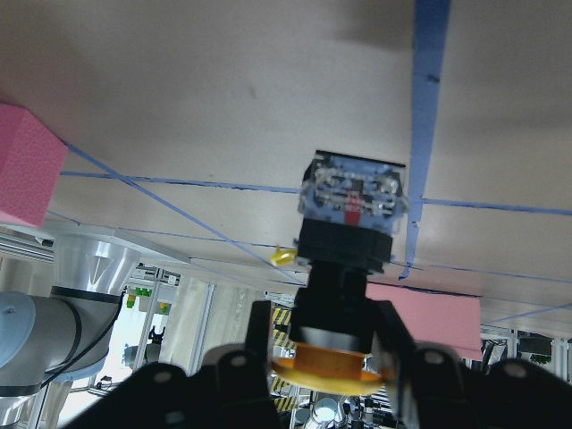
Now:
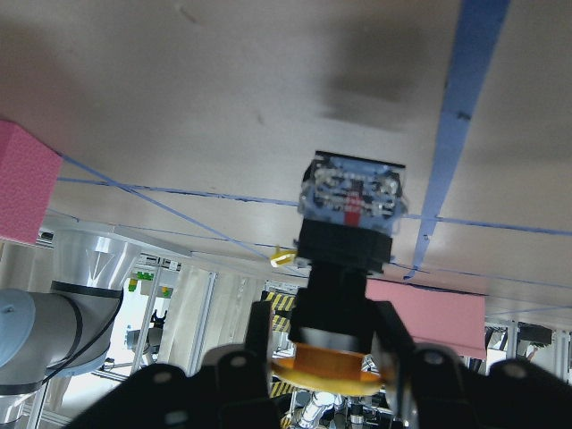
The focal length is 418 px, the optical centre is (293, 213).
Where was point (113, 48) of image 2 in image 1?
[120, 21]
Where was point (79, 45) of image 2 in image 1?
[89, 18]
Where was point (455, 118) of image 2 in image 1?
[425, 81]
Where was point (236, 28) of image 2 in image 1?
out of view
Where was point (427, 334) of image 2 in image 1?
[425, 338]
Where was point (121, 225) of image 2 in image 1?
[122, 228]
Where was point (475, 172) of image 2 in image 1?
[451, 142]
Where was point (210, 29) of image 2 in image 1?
out of view
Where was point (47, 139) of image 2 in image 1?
[54, 126]
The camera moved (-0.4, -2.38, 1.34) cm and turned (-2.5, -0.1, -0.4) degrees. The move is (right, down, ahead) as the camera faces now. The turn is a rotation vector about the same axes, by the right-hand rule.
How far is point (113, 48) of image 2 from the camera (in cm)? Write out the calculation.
Match in image 1: (120, 21)
Lens distortion: small
Without the rotation = (120, 21) rotated by (2.5, 0.1, 0.4) degrees = (119, -3)
Disparity in y = -3 − 48 = -51 px
Pixels from centre = -3 − 213 = -216 px
Depth = (focal length × move down − pixels from centre × move ahead) ÷ disparity = (418 × (-2.38) − (-216) × 1.34) ÷ (-51) = (-994.84 − (-289.44)) ÷ (-51) = -705.4 ÷ (-51) = 13.8 cm
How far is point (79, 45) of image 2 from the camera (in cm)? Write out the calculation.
Match in image 1: (89, 18)
Lens distortion: small
Without the rotation = (89, 18) rotated by (2.5, 0.1, 0.4) degrees = (87, -6)
Disparity in y = -6 − 45 = -51 px
Pixels from centre = -6 − 213 = -219 px
Depth = (focal length × move down − pixels from centre × move ahead) ÷ disparity = (418 × (-2.38) − (-219) × 1.34) ÷ (-51) = (-994.84 − (-293.46)) ÷ (-51) = -701.38 ÷ (-51) = 13.8 cm
